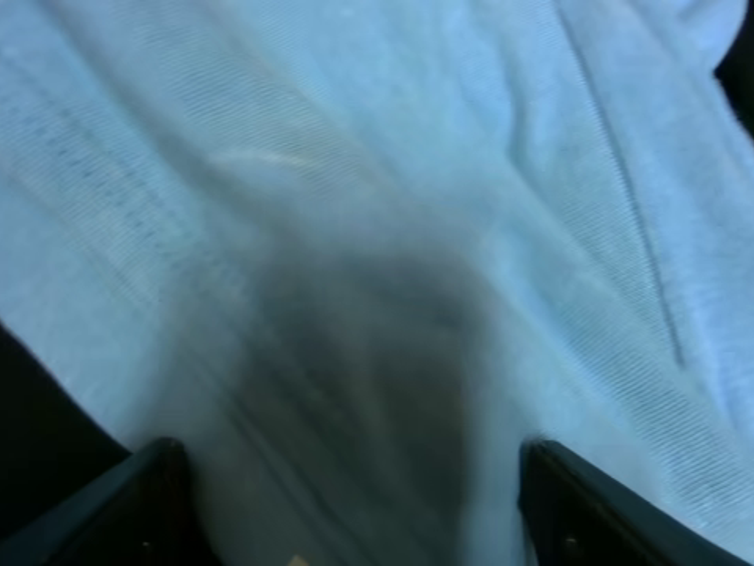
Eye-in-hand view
Measured in the wrist cam image, the cloth near (368, 241)'s vertical distance from the end effector's aim line is 4 cm up.
